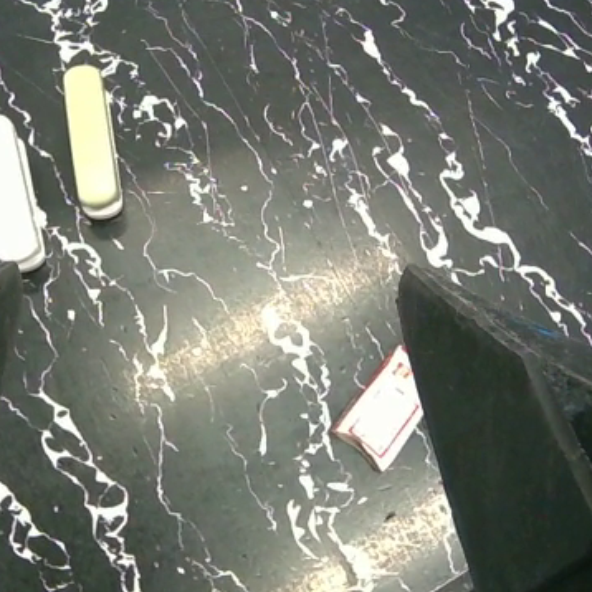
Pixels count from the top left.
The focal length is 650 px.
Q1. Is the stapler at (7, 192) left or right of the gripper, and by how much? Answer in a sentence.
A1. Measured left/right from the fingertips, the stapler at (7, 192) sits 14.0 centimetres to the left.

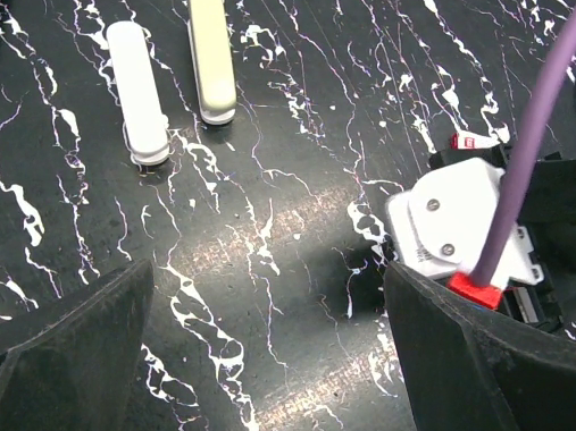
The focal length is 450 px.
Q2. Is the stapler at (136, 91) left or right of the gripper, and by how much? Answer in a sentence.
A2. Measured left/right from the fingertips, the stapler at (136, 91) sits 10.1 centimetres to the left.

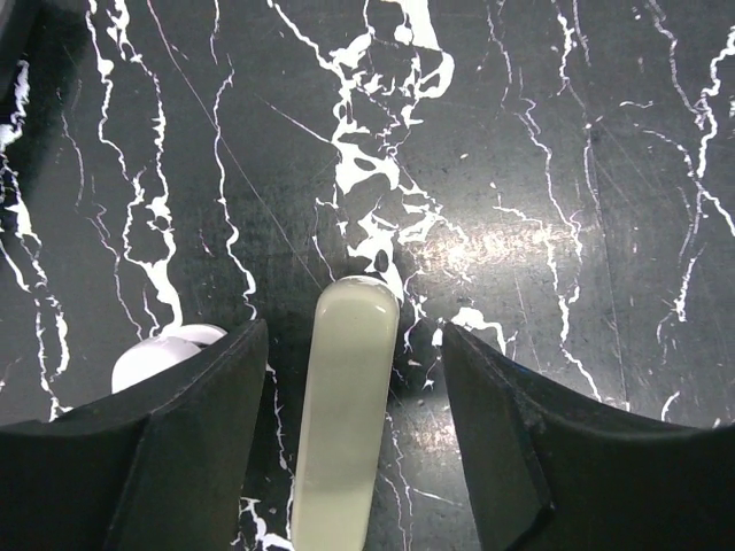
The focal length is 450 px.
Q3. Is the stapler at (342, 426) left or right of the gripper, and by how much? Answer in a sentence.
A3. Measured left/right from the fingertips, the stapler at (342, 426) sits 0.4 centimetres to the left.

